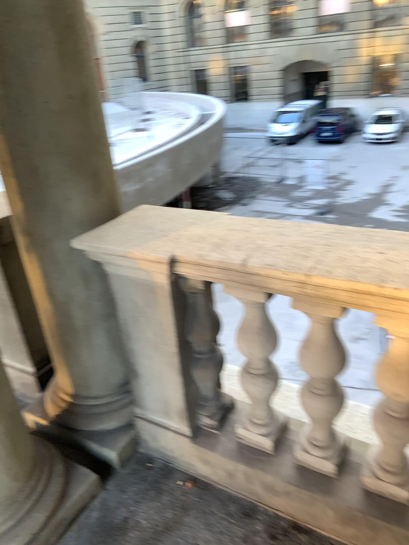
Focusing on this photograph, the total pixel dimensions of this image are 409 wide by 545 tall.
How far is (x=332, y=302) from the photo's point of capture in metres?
1.23

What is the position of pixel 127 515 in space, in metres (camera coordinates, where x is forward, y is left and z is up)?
(1.66, 0.28, -0.91)

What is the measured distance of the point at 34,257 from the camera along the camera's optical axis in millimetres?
1703

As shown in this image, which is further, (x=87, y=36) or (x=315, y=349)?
(x=87, y=36)

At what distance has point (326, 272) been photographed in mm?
1134

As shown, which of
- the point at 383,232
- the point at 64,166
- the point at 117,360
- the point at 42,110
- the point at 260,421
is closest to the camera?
the point at 383,232

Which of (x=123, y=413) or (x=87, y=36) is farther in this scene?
(x=123, y=413)

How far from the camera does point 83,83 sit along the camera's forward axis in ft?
4.97

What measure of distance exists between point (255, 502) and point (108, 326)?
88 centimetres

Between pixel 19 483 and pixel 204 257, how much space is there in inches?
39.6

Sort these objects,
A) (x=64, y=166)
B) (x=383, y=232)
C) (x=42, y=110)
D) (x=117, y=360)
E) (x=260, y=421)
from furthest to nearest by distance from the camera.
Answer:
(x=117, y=360), (x=260, y=421), (x=64, y=166), (x=42, y=110), (x=383, y=232)

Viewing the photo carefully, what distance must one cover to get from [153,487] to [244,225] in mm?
1099

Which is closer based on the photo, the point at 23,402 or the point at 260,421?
the point at 260,421

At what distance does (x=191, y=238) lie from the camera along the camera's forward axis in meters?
1.39

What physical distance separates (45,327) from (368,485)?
136 cm

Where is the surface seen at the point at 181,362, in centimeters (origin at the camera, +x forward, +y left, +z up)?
(164, 8, -35)

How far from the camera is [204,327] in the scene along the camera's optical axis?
161 centimetres

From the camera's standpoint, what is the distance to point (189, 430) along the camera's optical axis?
1747 mm

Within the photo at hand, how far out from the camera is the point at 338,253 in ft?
3.90

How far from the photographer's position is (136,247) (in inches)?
55.0

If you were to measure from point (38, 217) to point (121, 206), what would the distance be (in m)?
0.61

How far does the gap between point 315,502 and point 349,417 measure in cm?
49

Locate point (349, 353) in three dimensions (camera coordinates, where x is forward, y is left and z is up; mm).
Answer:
(1338, -432, -257)
